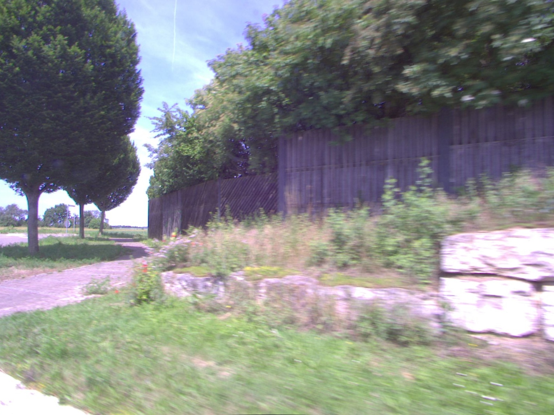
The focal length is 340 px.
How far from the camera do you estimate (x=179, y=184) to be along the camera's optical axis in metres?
18.1

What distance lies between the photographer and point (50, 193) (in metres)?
11.5

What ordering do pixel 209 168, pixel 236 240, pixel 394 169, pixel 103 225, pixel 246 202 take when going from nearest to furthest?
pixel 236 240 → pixel 394 169 → pixel 246 202 → pixel 209 168 → pixel 103 225

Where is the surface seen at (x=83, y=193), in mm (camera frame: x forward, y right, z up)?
(19098, -11018, 757)

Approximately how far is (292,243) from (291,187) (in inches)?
72.6

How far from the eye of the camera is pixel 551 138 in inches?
195

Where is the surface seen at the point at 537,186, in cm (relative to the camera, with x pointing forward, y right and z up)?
(436, 327, 25)

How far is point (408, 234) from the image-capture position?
4.49 meters

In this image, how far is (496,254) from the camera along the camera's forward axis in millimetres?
3421

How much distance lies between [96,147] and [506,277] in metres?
11.6

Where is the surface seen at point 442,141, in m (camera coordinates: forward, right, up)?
(5.61, 2.68, 1.03)

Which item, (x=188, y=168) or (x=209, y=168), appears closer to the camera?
(x=209, y=168)

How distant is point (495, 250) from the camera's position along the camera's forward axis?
3435 millimetres

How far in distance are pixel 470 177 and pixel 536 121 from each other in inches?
43.7

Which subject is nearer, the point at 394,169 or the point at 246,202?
the point at 394,169

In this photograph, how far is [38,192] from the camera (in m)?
11.2

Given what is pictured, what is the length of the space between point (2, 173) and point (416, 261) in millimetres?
11773

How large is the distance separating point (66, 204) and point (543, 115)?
150 feet

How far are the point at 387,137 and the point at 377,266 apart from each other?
257 cm

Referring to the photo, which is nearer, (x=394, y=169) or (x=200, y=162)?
(x=394, y=169)

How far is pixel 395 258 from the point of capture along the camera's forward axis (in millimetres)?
4503

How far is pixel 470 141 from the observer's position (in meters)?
5.43

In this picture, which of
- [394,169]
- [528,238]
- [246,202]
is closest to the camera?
[528,238]
